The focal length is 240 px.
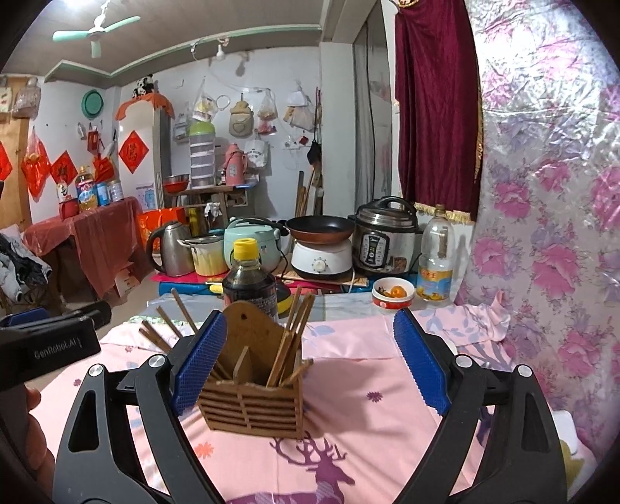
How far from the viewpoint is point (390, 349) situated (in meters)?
0.449

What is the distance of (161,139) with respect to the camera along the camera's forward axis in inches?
74.22

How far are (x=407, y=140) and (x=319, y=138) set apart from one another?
141.1 cm

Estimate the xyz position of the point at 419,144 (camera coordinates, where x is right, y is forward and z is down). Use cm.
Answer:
(43.9, 82.3, -41.4)

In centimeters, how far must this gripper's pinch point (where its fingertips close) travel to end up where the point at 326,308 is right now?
56.0

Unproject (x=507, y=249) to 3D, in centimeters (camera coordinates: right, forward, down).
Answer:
(46.9, 42.4, 0.4)

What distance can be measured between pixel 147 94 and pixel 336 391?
270.3 centimetres

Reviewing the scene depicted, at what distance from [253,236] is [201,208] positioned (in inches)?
53.88

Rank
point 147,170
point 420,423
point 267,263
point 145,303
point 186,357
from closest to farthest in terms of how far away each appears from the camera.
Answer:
point 186,357
point 420,423
point 267,263
point 145,303
point 147,170

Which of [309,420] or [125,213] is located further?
[125,213]

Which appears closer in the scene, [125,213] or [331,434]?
[331,434]

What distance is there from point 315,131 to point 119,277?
219.1 cm

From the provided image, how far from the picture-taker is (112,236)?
135.4 cm

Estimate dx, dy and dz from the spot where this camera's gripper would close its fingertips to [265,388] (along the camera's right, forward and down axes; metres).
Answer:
(-0.053, 0.109, 0.126)

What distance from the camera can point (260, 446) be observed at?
0.242 meters

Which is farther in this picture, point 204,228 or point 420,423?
point 204,228

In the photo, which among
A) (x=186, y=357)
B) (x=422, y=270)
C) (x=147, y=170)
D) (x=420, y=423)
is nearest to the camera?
(x=186, y=357)

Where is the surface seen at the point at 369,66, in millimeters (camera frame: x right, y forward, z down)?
(578, 1793, -1769)

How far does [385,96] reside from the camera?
6.293 feet

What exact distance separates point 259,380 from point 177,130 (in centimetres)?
258.1

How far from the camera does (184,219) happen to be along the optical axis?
183.2 centimetres

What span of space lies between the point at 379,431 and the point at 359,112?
2291 mm

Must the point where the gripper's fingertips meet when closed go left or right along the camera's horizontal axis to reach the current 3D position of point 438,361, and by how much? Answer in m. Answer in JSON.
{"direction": "right", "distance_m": 0.050}

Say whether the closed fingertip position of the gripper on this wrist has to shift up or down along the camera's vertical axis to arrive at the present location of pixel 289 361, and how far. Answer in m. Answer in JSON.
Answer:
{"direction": "down", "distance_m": 0.109}

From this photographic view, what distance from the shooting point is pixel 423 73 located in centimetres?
67.6

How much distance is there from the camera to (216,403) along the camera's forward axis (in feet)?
0.806

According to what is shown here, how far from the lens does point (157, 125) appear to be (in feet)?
5.775
